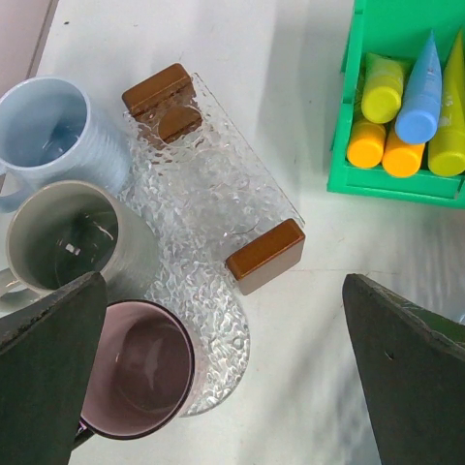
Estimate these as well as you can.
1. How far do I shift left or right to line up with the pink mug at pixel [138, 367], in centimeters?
left: 7.4 cm
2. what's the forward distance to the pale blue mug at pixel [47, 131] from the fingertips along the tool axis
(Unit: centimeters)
25.9 cm
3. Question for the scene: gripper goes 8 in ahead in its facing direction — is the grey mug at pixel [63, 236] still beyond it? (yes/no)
no
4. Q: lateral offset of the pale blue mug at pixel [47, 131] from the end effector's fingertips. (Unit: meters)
left: 0.175 m
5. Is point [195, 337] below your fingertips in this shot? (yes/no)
yes
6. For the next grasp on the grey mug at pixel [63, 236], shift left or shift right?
left
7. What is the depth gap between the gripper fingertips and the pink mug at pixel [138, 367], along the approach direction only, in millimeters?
58 mm
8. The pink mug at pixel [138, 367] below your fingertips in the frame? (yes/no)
yes
